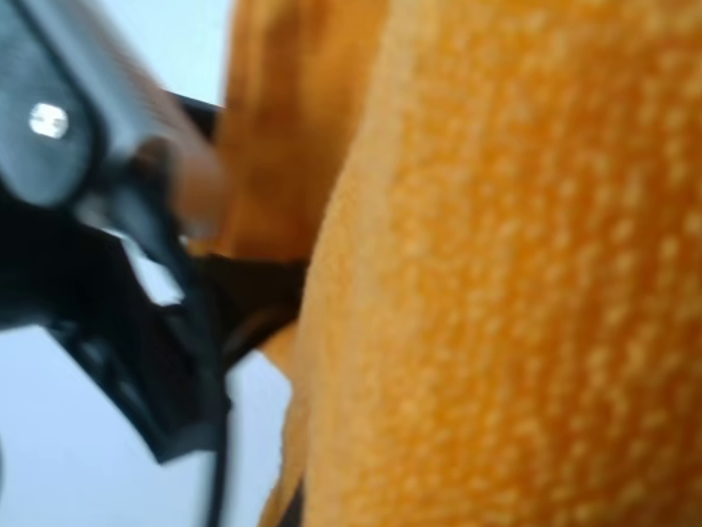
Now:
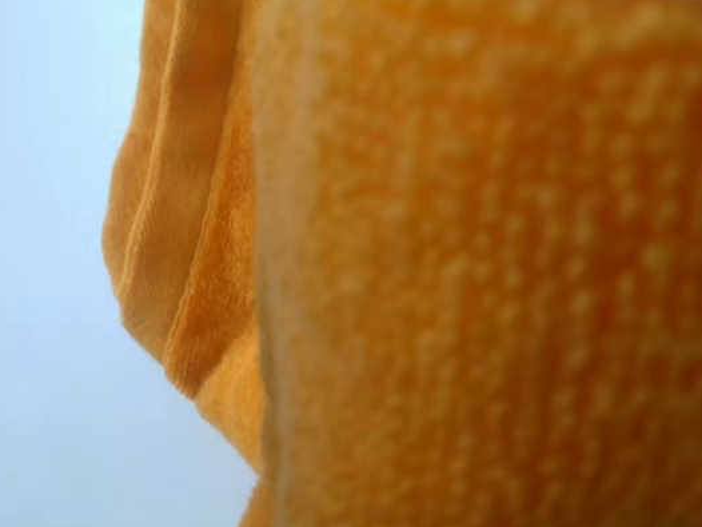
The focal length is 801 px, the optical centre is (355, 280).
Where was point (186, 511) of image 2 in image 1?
[249, 455]
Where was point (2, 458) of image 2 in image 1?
[72, 456]
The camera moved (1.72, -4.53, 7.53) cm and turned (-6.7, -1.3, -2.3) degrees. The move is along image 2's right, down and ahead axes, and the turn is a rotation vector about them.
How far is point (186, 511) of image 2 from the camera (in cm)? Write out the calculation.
In image 1: (249, 455)
Lens distortion: small
Corrected for the turn = (249, 455) rotated by (6.7, 1.3, 2.3) degrees = (264, 355)
Disparity in y = 355 - 511 = -156 px
Pixels from centre = 355 - 280 = 75 px
Depth = (focal length * move down - pixels from centre * move ahead) / disparity = (801 * (-4.53) - 75 * 7.53) / (-156) = (-3628.53 - 564.75) / (-156) = -4193.28 / (-156) = 26.9 cm
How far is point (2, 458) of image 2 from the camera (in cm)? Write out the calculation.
In image 1: (72, 456)
Lens distortion: small
Corrected for the turn = (72, 456) rotated by (6.7, 1.3, 2.3) degrees = (92, 348)
Disparity in y = 348 - 458 = -110 px
Pixels from centre = 348 - 280 = 68 px
Depth = (focal length * move down - pixels from centre * move ahead) / disparity = (801 * (-4.53) - 68 * 7.53) / (-110) = (-3628.53 - 512.04) / (-110) = -4140.57 / (-110) = 37.6 cm
